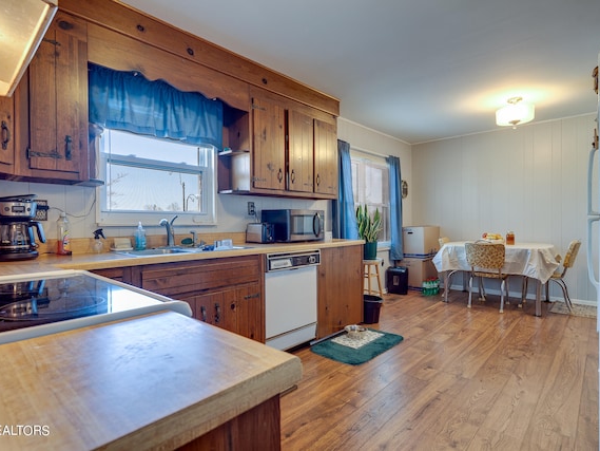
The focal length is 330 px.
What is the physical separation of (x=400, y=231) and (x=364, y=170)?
1138 mm

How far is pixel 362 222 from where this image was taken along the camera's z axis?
14.6 feet

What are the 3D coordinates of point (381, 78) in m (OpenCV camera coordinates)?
(0.79, -1.42, 3.25)

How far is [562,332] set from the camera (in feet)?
11.1

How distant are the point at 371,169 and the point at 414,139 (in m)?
1.09

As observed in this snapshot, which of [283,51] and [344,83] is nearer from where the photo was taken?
[283,51]

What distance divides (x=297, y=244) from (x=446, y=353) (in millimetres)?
1570

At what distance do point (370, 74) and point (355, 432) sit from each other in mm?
2892

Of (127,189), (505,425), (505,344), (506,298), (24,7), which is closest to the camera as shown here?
(24,7)

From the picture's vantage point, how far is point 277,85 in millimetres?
3105

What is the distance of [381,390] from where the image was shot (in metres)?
2.23

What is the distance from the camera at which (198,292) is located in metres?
2.12

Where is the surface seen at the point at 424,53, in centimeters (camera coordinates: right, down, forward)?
(102, -142, 277)

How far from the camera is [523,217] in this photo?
4.93 m

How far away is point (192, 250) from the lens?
95.5 inches

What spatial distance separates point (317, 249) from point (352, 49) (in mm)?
1689

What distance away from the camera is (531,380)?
2.37 m

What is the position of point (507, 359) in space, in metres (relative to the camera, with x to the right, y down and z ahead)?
(1.67, 1.08, 2.73)

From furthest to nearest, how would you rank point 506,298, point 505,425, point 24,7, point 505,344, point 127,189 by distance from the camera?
1. point 506,298
2. point 505,344
3. point 127,189
4. point 505,425
5. point 24,7

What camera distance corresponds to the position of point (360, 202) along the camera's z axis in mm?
4980

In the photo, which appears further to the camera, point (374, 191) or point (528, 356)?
point (374, 191)

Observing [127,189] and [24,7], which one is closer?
[24,7]

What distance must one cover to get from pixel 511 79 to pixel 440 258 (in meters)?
2.31
